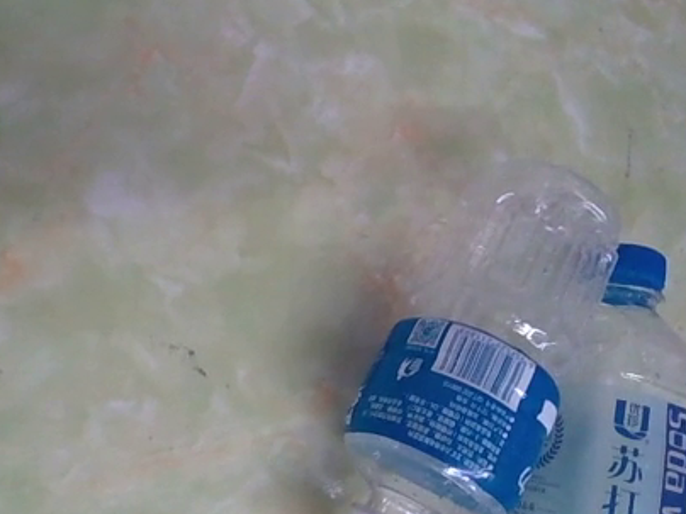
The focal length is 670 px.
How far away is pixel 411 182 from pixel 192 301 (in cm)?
11.0

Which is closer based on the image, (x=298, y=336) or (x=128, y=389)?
(x=128, y=389)

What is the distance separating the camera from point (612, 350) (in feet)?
0.86

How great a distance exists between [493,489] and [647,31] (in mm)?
283

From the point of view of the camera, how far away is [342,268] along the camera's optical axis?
0.27 m

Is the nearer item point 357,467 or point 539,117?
point 357,467

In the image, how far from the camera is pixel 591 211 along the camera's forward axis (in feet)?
0.83

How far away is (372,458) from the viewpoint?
0.22 metres

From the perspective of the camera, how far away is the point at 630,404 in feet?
0.83

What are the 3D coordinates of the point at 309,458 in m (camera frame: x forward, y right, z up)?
(0.245, -0.013, -0.076)

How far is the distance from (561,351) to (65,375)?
165mm

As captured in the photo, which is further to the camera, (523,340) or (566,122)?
(566,122)

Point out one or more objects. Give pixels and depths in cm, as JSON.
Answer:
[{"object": "blue-capped bottle", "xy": [620, 467], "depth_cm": 24.5}, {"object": "white-capped blue-labelled bottle", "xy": [467, 407], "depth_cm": 20.9}]

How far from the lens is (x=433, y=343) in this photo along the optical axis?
0.731 feet

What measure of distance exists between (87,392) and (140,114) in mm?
99

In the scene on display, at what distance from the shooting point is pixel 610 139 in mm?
355

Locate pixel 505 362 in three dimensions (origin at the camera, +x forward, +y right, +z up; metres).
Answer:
(0.217, 0.051, -0.034)

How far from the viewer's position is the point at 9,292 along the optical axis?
0.20 m
